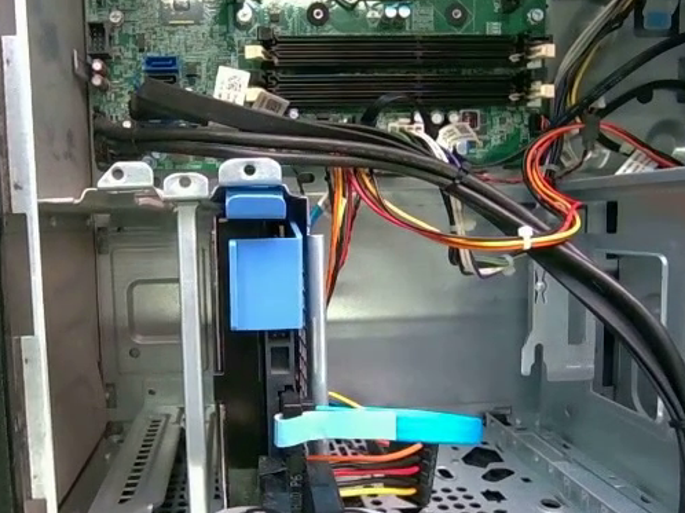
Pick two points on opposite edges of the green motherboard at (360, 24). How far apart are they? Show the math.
True size ≈ 24.4 cm
Edge pixels: (88, 24), (545, 24)
Size in pixels = 545 - 88 = 457 px
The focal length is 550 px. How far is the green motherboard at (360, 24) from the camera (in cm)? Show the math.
Distance = focal length * true size / size in pixels = 550 * 24.4 / 457 = 29.4 cm
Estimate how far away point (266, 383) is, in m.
0.160
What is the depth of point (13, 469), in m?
0.139
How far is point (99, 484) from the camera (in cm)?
23.7
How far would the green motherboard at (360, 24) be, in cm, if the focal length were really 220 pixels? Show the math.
Distance = focal length * true size / size in pixels = 220 * 24.4 / 457 = 11.7 cm
